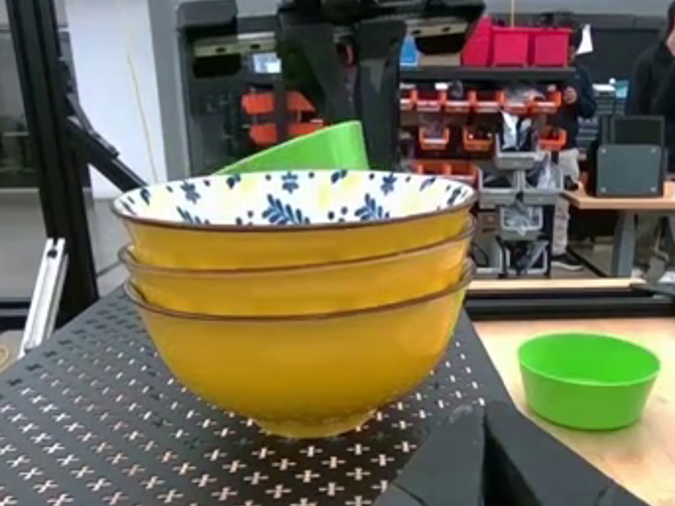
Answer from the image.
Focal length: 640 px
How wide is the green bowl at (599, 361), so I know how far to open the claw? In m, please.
roughly 0.104 meters
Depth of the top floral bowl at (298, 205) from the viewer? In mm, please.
Maybe 278 millimeters.
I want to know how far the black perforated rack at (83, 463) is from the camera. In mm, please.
Somewhere near 214 millimeters.
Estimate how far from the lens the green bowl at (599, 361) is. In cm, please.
Depth: 60.4 centimeters.
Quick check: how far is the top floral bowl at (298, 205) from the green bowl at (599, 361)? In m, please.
Roughly 0.408 meters.
